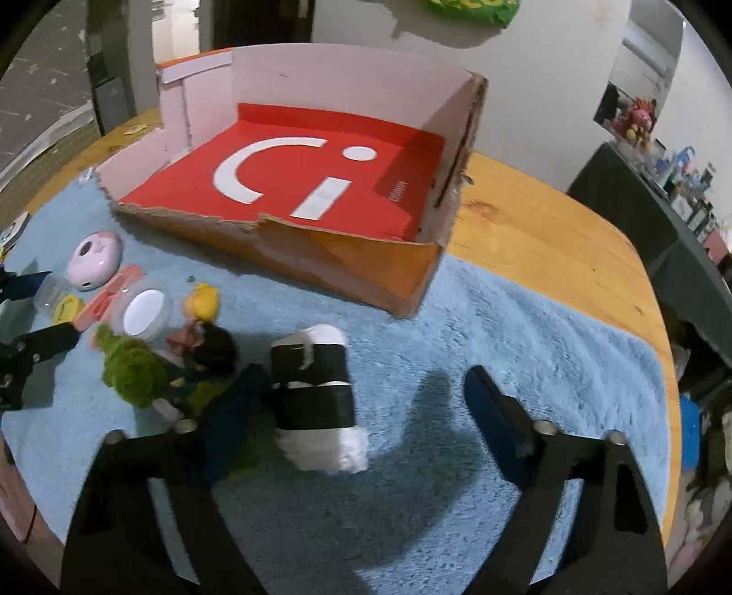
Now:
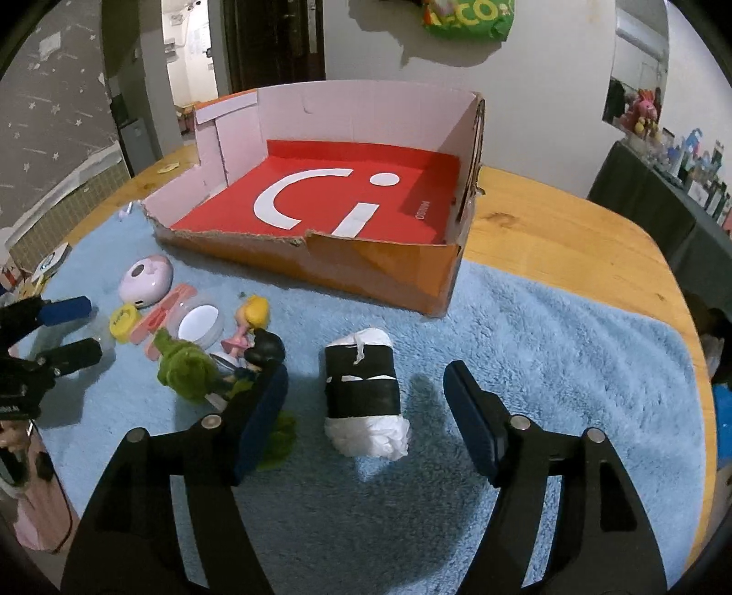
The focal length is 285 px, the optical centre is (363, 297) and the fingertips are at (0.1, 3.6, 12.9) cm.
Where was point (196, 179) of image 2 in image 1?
[157, 144]
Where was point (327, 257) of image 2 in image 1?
[284, 245]
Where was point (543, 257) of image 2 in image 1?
[525, 256]
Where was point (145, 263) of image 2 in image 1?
[93, 240]
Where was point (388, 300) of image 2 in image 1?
[352, 294]
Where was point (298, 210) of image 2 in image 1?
[262, 182]
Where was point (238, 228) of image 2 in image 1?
[187, 206]
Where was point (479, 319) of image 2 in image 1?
[452, 323]
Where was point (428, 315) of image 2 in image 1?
[396, 315]
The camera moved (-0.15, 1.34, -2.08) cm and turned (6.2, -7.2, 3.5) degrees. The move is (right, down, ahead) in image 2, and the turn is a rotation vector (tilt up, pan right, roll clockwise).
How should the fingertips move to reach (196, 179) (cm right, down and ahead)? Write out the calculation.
In image 1: (157, 144)
Lens distortion: too large to triangulate
Depth ≈ 24.4 cm
Right of the camera ≈ -17.6 cm
Down from the camera ≈ -12.4 cm
Offset = (right, down, depth) − fingertips = (-17.6, -12.4, 24.4) − (0.1, 3.6, 12.9) = (-17.7, -16.0, 11.5) cm
Would the fingertips close on that exact spot? no
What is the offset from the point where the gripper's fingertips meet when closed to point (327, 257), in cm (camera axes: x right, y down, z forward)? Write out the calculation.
In image 1: (284, 245)
Lens distortion: small
Corrected for the turn = (284, 245) rotated by (-6.2, 7.2, -3.5) degrees = (320, 281)
Parallax in y = 281 − 257 = 24 px
Pixels from centre = 281 − 297 = -16 px
Depth = (focal length × move down − pixels from centre × move ahead) ÷ parallax = (285 × 1.34 − (-16) × (-2.08)) ÷ 24 = (381.9 − 33.28) ÷ 24 = 348.62 ÷ 24 = 14.5 cm
Right of the camera = (x − centre x) × depth ÷ focal length = (327 − 363) × 14.5 ÷ 285 = -1.8 cm
Down from the camera = (y − centre y) × depth ÷ focal length = (257 − 297) × 14.5 ÷ 285 = -2.0 cm
Offset = (right, down, depth) − fingertips = (-1.8, -2.0, 14.5) − (0.1, 3.6, 12.9) = (-1.9, -5.6, 1.6) cm
Would the fingertips close on that exact spot? no
